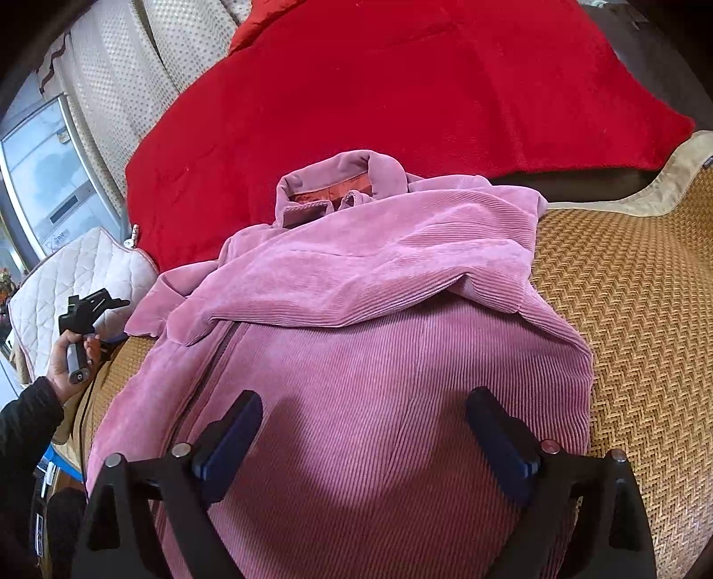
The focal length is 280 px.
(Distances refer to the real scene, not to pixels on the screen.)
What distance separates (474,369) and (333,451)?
0.246 ft

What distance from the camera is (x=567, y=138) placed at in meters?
0.214

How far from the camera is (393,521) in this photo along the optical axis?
7.8 cm

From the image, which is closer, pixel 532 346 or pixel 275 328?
pixel 532 346

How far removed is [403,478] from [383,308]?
86 millimetres

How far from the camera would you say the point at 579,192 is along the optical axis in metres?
0.235

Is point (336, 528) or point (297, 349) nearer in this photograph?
point (336, 528)

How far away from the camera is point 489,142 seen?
27.4 cm

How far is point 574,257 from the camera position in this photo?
0.559ft

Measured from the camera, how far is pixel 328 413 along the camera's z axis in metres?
0.123

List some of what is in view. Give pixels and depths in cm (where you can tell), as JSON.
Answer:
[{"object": "pink corduroy jacket", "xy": [366, 339], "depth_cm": 15.2}, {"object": "woven straw mat", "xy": [633, 312]}, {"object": "red blanket", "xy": [401, 89]}]

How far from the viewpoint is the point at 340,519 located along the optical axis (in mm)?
83

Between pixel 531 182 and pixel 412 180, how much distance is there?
0.497 feet

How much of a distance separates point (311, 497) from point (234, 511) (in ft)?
0.127

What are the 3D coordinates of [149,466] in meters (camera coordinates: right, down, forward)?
(-0.065, 0.048, 0.055)

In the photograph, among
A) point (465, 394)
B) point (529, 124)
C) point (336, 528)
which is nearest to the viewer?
point (336, 528)

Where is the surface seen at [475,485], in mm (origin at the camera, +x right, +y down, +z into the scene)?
(42, 64, 79)

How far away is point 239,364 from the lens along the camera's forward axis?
0.531 feet
